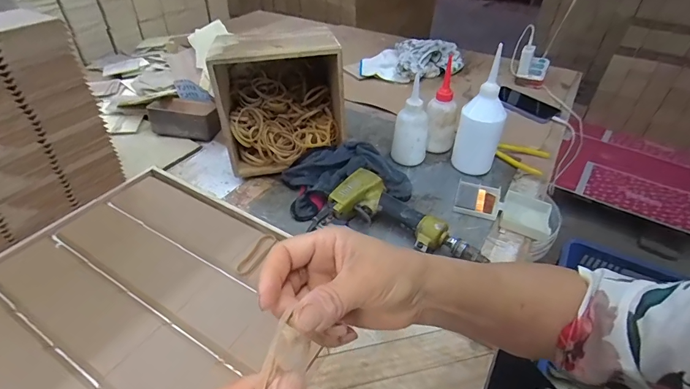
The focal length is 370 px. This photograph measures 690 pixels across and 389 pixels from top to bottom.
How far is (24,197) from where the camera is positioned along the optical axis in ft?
1.657

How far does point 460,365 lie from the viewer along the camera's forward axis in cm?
40.9

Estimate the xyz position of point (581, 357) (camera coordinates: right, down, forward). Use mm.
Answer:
(195, 134, 305)

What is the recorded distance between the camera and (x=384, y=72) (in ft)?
3.209

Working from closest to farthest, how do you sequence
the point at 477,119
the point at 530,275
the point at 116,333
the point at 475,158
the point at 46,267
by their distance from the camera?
the point at 530,275 < the point at 116,333 < the point at 46,267 < the point at 477,119 < the point at 475,158

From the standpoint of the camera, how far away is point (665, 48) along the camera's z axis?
175.5cm

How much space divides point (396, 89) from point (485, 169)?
324 millimetres

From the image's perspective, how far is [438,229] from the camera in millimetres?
499

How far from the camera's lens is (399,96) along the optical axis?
0.946 meters

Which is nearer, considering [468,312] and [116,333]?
[468,312]

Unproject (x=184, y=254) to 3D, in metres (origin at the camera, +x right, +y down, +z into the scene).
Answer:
(-0.224, 0.084, 0.517)

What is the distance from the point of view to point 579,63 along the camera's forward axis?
200.7 cm

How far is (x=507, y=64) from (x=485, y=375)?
37.19 inches

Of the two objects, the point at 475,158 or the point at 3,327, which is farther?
the point at 475,158

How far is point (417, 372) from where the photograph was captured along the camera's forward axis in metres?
0.404

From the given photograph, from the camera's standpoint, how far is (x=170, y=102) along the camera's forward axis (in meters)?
0.773

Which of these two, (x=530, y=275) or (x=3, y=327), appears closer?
(x=530, y=275)

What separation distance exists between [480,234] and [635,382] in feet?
0.946

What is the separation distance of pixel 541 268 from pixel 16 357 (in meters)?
0.549

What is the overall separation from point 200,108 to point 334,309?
67.5 centimetres

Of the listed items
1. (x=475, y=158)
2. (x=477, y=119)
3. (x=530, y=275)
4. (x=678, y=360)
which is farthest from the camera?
(x=475, y=158)

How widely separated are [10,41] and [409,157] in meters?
0.572

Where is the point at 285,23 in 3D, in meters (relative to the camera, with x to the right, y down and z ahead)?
(-0.234, -0.671, 1.456)
